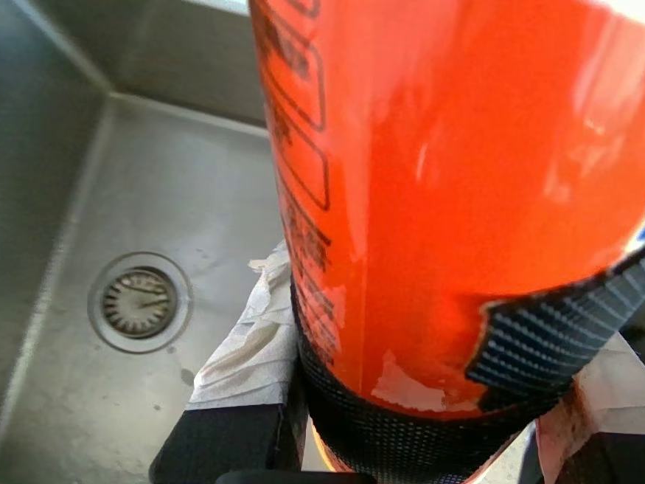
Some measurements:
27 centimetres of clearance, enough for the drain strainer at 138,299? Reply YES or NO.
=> YES.
